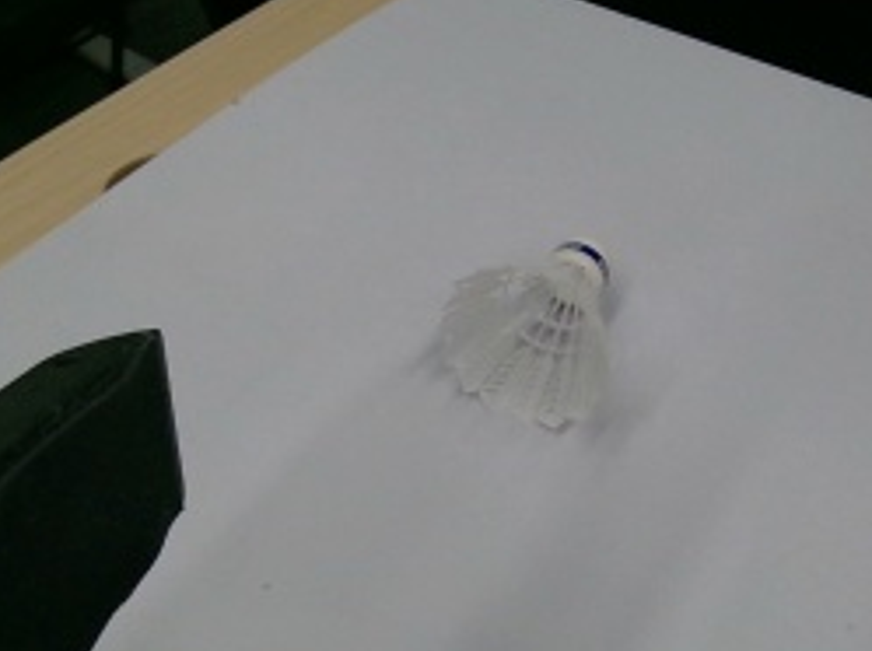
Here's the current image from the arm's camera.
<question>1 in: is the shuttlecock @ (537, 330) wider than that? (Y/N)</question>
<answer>Y</answer>
